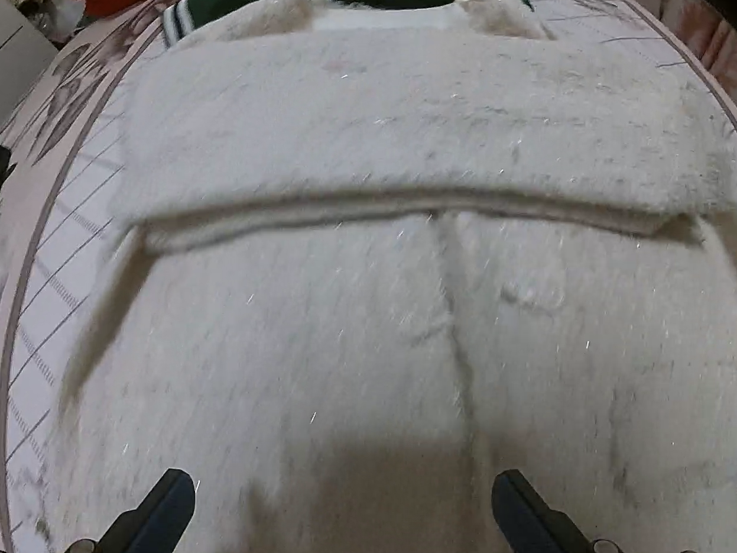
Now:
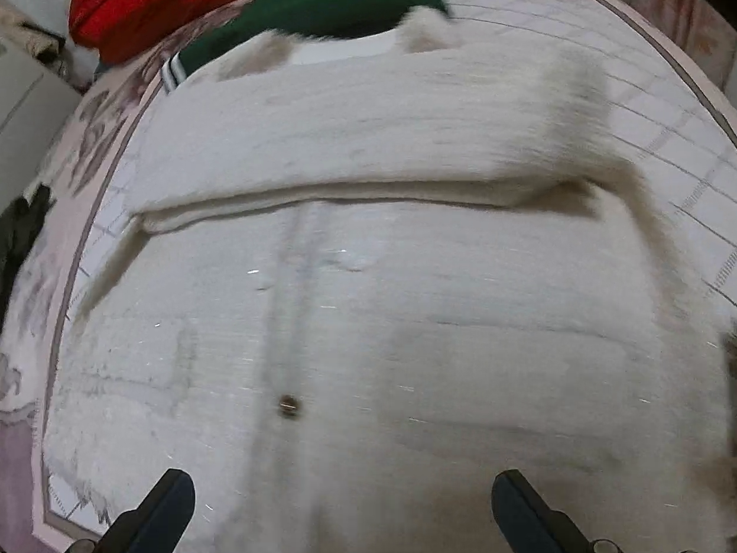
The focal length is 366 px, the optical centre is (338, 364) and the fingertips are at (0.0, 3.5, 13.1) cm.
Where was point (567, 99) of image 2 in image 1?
[709, 133]
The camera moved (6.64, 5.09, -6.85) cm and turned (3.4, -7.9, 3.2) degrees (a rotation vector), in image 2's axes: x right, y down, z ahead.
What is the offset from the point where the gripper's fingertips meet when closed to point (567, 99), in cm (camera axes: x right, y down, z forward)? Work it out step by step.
In image 1: (709, 133)
Lens distortion: too large to triangulate
Depth ≈ 16.2 cm
Right of the camera ≈ 15.6 cm
Down from the camera ≈ -18.0 cm
From the fingertips = (right, down, depth) - fingertips = (15.6, -18.0, 16.2) - (0.0, 3.5, 13.1) = (15.6, -21.5, 3.1) cm
Between the fingers? no
